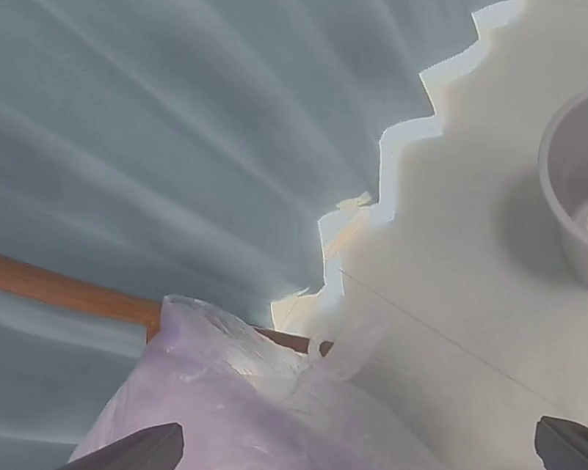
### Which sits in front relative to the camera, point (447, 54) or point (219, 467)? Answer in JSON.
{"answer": "point (219, 467)"}

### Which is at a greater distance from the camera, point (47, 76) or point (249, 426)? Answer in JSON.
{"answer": "point (47, 76)"}

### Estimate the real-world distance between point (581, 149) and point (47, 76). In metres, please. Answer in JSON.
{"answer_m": 0.637}

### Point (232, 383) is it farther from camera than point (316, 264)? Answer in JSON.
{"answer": false}

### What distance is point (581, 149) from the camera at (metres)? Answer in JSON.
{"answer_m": 0.397}

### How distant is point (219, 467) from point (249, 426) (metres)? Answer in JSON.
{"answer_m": 0.028}

